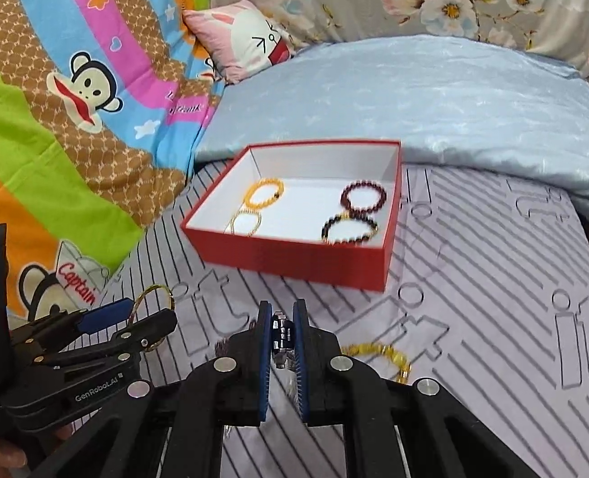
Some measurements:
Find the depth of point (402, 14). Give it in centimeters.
~73.2 centimeters
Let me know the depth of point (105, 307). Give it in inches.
~7.4 inches
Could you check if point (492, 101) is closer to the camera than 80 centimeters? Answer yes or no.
yes
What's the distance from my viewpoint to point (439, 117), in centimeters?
~39.9 centimeters
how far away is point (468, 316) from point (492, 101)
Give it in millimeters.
~474 millimeters
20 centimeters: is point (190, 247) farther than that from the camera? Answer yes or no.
yes
